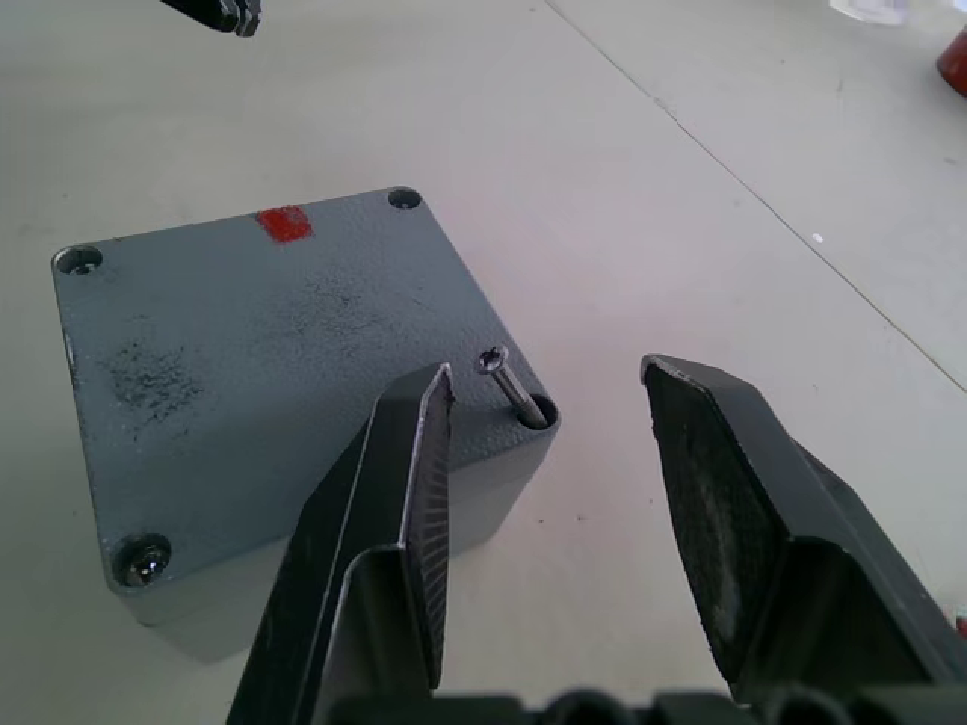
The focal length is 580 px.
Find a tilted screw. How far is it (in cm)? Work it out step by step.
Position in the image: (511, 384)
Edge pixels: (488, 351), (531, 429)
Span in the image = sqrt((531 - 488)^2 + (429 - 351)^2) = 89 px
Real span ≈ 1.7 cm
Depth = focal length * real span / span in the image = 580 * 1.7 / 89 = 11.1 cm
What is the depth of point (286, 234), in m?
0.133
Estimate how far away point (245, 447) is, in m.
0.103
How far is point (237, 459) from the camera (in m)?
0.102
